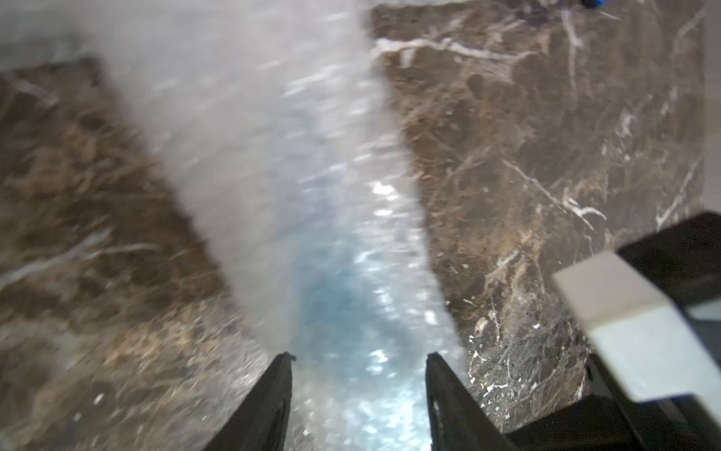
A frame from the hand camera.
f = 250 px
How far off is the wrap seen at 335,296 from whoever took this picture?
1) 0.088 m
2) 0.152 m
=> 2
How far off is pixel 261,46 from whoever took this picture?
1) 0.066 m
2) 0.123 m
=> 2
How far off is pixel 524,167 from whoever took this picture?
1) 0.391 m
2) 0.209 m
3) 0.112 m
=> 2
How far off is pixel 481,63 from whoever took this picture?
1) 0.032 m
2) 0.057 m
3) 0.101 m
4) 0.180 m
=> 4
